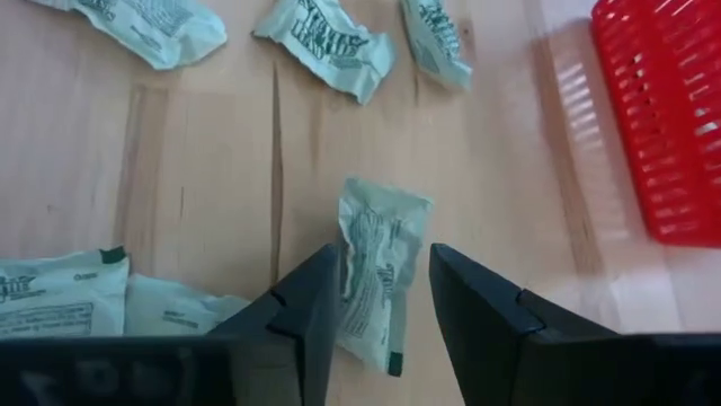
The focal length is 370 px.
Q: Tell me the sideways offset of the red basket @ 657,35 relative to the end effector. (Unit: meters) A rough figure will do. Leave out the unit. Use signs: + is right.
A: 0.12
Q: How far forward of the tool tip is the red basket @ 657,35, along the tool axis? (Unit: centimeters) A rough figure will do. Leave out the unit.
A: 7
